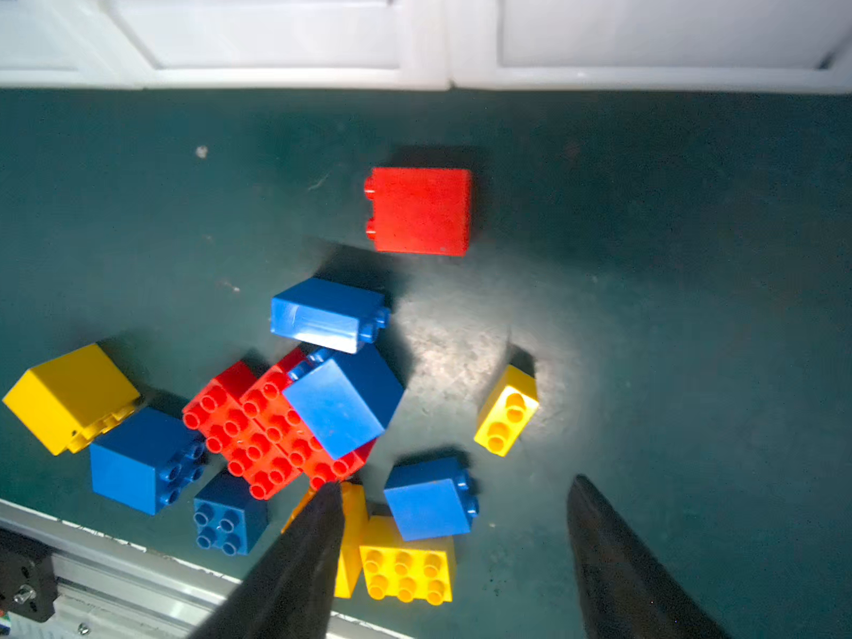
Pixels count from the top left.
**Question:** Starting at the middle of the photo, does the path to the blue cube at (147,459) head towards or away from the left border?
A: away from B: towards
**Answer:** B: towards

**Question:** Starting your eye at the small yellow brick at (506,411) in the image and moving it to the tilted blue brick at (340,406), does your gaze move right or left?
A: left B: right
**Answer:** A: left

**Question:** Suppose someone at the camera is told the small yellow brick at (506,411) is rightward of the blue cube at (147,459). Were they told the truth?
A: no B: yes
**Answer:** B: yes

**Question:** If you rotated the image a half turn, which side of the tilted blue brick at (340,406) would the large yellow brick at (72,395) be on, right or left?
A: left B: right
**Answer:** B: right

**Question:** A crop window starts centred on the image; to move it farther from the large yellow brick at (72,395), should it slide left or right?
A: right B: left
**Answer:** A: right

